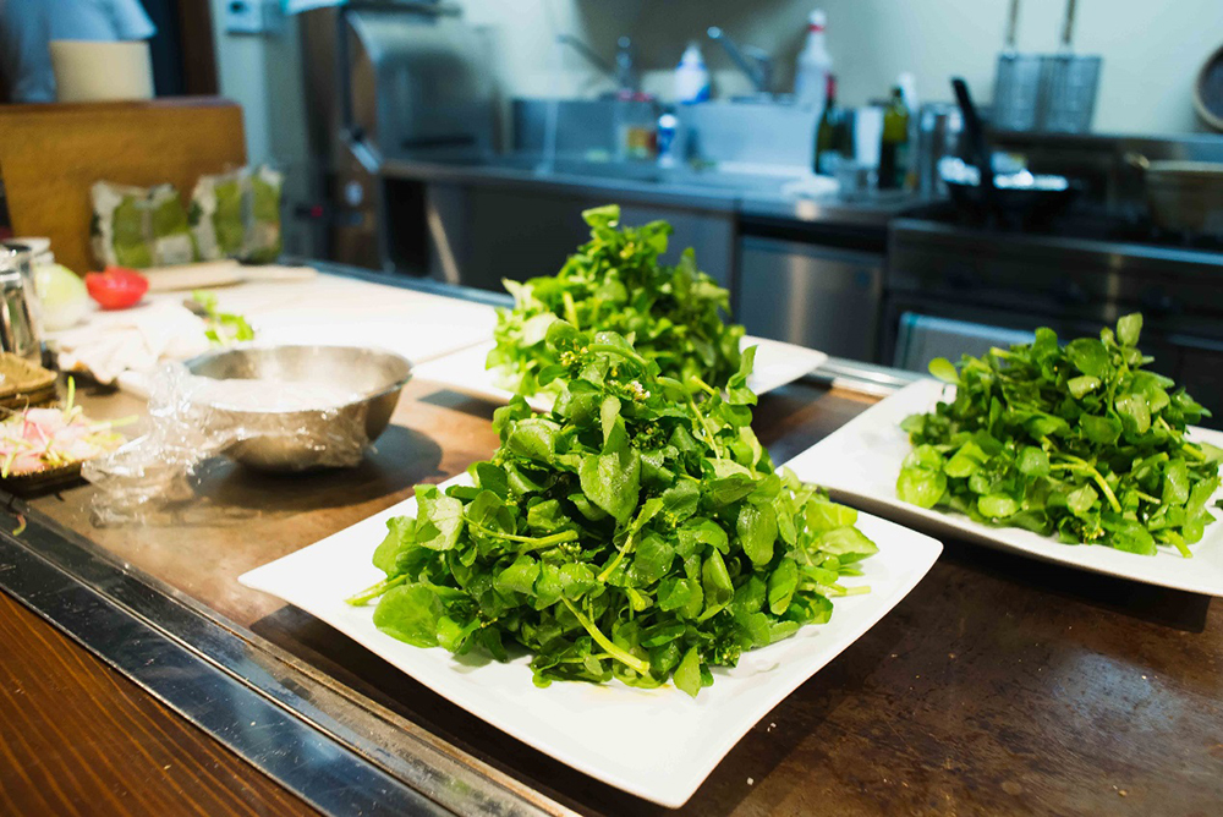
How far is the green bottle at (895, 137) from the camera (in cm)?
331.1
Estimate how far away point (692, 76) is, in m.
3.994
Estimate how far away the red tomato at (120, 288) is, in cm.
171.3
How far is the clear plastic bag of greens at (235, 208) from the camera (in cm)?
212.1
